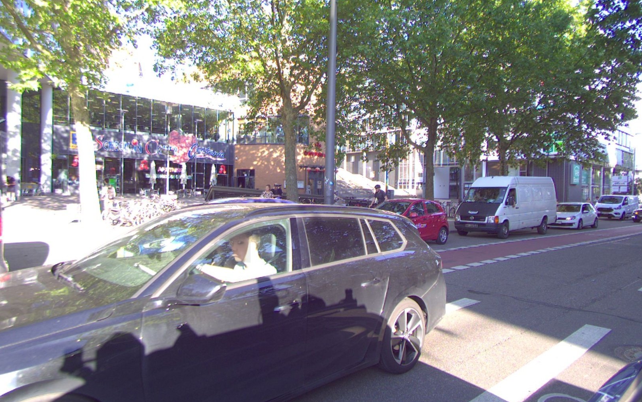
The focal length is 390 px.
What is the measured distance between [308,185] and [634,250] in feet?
112

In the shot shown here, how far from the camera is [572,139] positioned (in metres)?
35.0

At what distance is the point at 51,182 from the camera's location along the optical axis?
110 ft

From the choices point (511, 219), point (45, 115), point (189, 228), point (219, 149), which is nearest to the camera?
point (189, 228)

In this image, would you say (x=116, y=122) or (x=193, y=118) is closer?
(x=116, y=122)

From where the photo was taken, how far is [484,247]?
1246 centimetres

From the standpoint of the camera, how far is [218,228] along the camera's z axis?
2522 millimetres

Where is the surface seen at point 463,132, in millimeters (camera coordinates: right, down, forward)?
(12329, -5775, 35393)

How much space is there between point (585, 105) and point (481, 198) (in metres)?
15.9

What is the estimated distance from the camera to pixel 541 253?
36.1 feet

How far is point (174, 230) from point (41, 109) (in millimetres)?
38162

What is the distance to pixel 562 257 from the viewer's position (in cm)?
1050

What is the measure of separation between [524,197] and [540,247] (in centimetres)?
499

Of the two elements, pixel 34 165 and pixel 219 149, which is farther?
pixel 219 149

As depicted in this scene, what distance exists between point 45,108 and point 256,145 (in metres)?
20.7

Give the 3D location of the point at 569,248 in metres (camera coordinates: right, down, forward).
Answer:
(7.43, 1.37, 12.48)

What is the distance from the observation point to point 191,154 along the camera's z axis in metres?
42.4

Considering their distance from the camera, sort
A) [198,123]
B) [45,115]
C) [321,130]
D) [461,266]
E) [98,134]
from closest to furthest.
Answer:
[461,266], [321,130], [45,115], [98,134], [198,123]

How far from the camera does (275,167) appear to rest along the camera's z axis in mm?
44766

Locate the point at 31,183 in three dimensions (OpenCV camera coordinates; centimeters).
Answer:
(-2369, -138, 3058)

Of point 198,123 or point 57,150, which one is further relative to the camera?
point 198,123

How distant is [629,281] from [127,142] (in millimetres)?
39672

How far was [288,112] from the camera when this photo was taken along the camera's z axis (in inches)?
730
